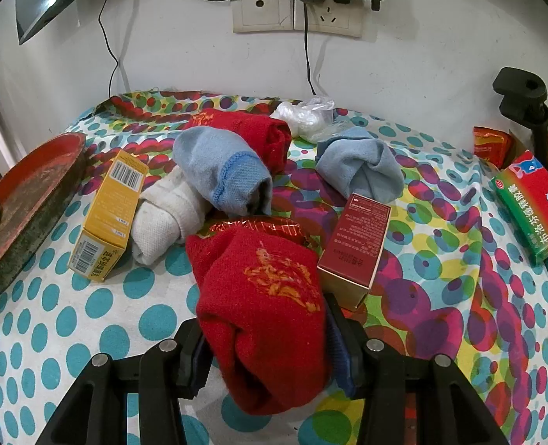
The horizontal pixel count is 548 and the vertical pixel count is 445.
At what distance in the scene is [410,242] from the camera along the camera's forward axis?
15.4 centimetres

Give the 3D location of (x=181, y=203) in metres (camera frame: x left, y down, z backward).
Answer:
(0.058, -0.013, -0.143)

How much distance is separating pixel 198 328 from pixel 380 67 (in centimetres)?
33.5

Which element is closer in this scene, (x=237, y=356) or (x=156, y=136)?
(x=237, y=356)

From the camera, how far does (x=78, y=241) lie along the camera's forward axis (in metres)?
0.105

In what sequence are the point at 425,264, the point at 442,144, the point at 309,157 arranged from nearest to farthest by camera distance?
1. the point at 425,264
2. the point at 309,157
3. the point at 442,144

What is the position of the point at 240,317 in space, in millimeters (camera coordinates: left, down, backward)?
(11, 31, -74)

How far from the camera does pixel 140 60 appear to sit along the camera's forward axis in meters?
0.307

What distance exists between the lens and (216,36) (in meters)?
0.264

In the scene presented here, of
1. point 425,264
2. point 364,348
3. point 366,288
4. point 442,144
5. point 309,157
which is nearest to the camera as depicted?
point 364,348

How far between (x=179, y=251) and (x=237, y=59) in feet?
0.951

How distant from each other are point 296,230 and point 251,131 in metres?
0.092

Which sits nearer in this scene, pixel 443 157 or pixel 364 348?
pixel 364 348

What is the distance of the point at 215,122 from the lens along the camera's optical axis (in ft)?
0.614

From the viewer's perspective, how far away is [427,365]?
0.200 ft

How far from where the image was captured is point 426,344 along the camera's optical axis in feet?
0.321

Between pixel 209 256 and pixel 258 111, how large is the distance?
259 millimetres

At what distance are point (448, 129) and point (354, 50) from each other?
171 mm

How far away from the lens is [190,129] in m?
0.130

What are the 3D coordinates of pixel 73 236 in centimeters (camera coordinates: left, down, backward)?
(18.6, 0.9, -16.5)

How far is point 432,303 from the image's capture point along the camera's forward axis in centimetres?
11.9

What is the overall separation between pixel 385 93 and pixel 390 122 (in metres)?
0.042

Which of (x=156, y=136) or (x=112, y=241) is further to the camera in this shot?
(x=156, y=136)
